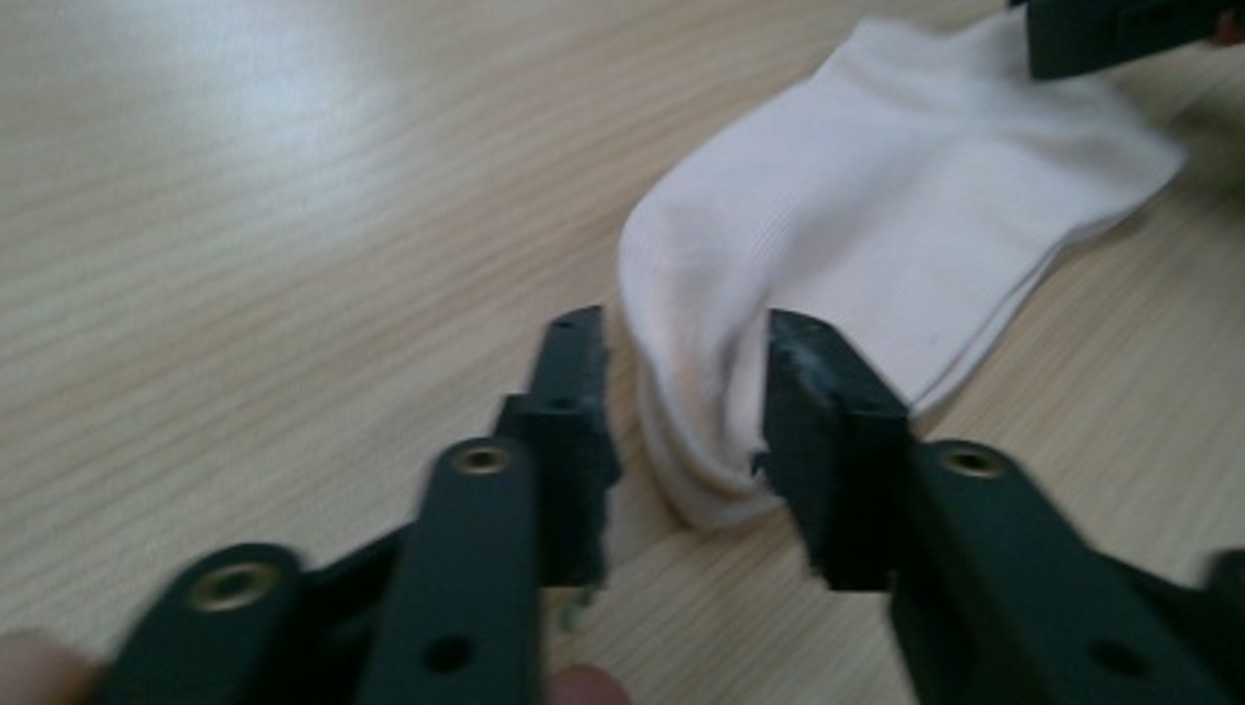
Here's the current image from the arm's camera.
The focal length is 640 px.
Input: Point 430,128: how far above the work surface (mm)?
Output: roughly 0 millimetres
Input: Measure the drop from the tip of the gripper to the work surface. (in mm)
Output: roughly 16 millimetres
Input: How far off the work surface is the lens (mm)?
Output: roughly 112 millimetres
